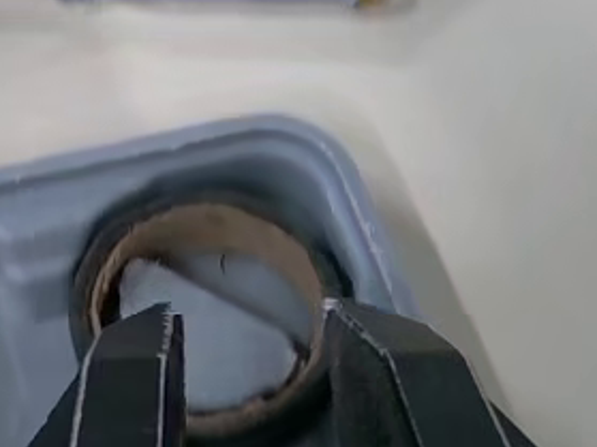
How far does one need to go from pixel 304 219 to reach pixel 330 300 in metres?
0.032

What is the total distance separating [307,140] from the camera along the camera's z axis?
0.439 feet

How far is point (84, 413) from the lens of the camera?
7.0 cm

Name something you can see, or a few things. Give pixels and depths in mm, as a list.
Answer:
- tape roll [215,223]: 130 mm

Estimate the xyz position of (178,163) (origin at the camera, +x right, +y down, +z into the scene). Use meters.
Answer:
(-0.019, -0.009, 0.130)

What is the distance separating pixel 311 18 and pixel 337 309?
9.5cm

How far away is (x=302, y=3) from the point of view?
0.176 m

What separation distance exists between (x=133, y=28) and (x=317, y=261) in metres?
0.071

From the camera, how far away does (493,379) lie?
0.135 meters

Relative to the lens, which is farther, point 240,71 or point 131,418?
point 240,71

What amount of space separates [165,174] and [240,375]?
3.4 cm

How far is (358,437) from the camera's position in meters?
0.080

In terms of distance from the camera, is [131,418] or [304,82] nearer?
[131,418]

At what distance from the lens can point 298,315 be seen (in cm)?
12.8

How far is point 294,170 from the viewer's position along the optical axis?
13.5cm

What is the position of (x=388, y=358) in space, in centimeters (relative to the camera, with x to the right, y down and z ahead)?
(0.8, 1.2, 7.5)

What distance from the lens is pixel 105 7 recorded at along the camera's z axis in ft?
0.558
